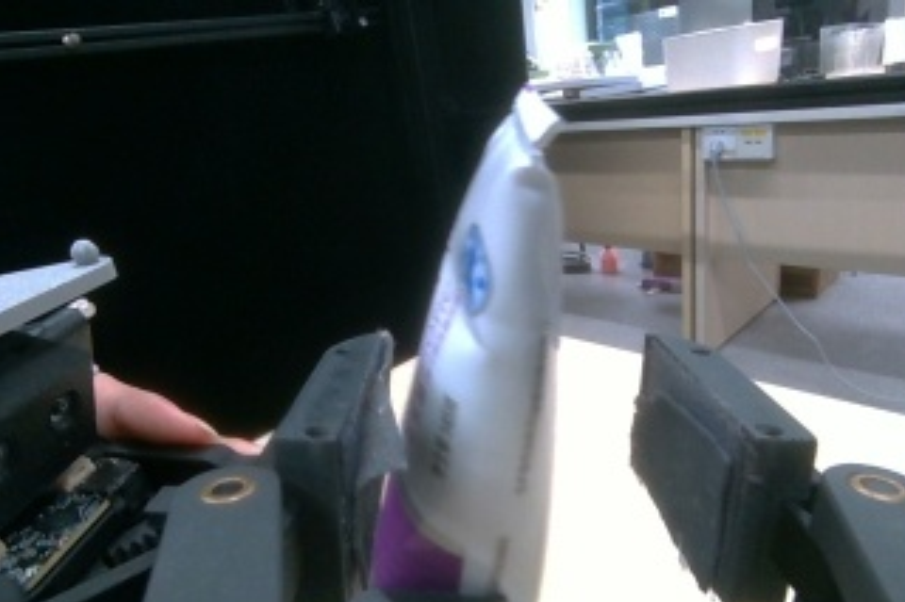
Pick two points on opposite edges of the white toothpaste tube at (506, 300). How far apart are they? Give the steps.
True size: about 8.6 cm
Edges: (451, 593), (543, 104)
Apparent size = sqrt((543 - 451)^2 + (593 - 104)^2) = 498 px
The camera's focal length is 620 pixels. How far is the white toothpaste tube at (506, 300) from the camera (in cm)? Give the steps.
Depth = focal length * true size / apparent size = 620 * 8.6 / 498 = 10.7 cm
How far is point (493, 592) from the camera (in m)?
0.114
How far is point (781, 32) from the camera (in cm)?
146.6
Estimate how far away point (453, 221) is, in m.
1.497
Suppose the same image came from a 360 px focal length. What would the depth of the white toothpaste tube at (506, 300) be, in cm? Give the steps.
Depth = focal length * true size / apparent size = 360 * 8.6 / 498 = 6.2 cm
